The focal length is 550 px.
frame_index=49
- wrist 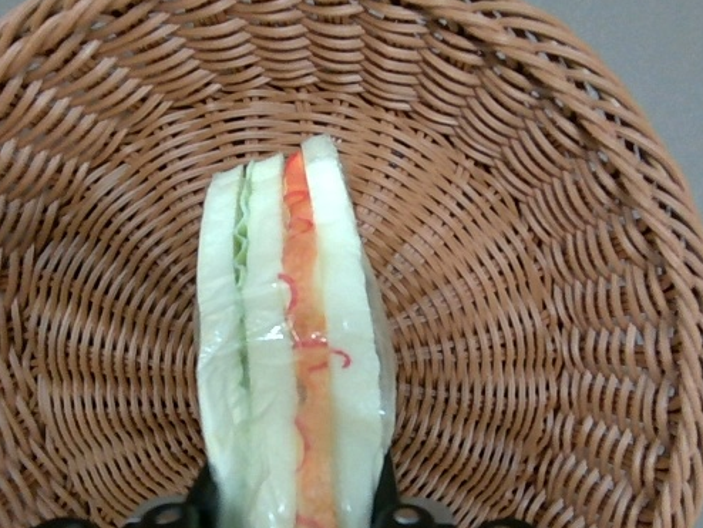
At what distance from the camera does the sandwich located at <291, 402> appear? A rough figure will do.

Approx. 14 centimeters

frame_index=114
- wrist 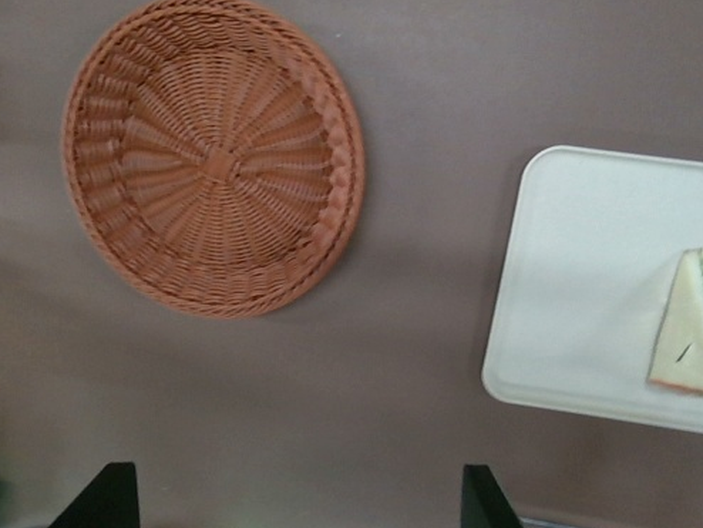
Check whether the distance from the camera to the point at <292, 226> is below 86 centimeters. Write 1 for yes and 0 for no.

1

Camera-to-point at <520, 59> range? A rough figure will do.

Approx. 51 centimeters

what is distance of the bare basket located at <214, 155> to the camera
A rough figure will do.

Approx. 55 centimeters

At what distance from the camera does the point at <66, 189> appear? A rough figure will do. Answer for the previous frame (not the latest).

Approx. 21 centimeters

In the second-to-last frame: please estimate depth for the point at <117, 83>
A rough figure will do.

Approx. 19 centimeters

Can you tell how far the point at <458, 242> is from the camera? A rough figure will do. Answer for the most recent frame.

Approx. 56 centimeters

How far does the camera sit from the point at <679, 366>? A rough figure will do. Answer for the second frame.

Approx. 51 centimeters

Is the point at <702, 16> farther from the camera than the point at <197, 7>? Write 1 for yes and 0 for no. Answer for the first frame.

1

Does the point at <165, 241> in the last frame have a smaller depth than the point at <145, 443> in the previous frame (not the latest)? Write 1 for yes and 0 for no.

0

